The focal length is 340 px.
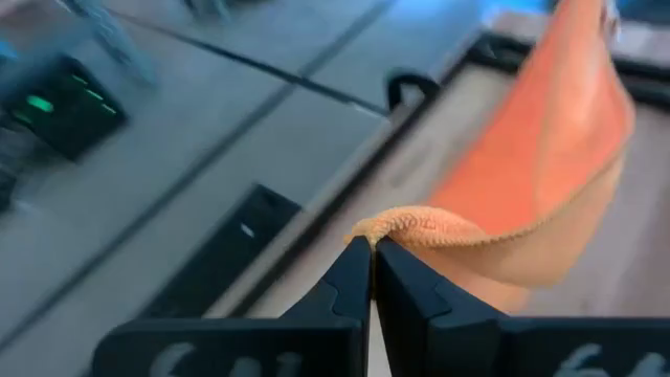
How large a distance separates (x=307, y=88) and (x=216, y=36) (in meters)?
1.319

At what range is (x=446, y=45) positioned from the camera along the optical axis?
83.72 inches

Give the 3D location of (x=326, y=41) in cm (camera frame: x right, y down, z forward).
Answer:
(-8.7, -109.8, 246.3)

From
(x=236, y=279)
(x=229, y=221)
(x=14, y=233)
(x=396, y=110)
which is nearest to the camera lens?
(x=396, y=110)

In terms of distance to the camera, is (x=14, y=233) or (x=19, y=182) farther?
(x=19, y=182)

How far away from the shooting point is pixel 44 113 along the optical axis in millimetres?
2100

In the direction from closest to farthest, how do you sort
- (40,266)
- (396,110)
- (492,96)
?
(492,96), (396,110), (40,266)

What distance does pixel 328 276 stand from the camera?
0.249 feet

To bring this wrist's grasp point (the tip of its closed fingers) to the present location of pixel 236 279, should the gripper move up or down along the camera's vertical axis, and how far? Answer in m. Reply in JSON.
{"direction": "down", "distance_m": 0.178}

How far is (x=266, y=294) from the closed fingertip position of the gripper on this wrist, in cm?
36.2

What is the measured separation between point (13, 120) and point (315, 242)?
2576mm

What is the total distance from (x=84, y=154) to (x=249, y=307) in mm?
2493

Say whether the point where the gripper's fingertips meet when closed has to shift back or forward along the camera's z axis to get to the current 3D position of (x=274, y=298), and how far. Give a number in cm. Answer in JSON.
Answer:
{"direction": "forward", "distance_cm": 32.2}

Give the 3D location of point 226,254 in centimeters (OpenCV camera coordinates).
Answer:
(-26.8, 15.1, 81.3)

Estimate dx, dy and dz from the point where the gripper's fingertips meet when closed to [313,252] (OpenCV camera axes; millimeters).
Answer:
(-43, 63, 350)

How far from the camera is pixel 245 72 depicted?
2448 mm

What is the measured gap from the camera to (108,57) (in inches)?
114.29

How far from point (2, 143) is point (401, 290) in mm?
3202

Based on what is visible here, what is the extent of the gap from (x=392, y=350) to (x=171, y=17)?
13.459 feet

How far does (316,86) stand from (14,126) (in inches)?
76.45

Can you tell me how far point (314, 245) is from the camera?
1.529ft

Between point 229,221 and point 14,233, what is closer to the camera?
point 229,221

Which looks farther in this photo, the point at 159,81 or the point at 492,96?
the point at 159,81

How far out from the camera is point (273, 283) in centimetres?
44.2

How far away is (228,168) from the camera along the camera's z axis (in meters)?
1.870

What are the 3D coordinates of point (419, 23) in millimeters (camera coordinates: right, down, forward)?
(563, -1167, 2336)

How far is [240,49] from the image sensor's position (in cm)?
267.1
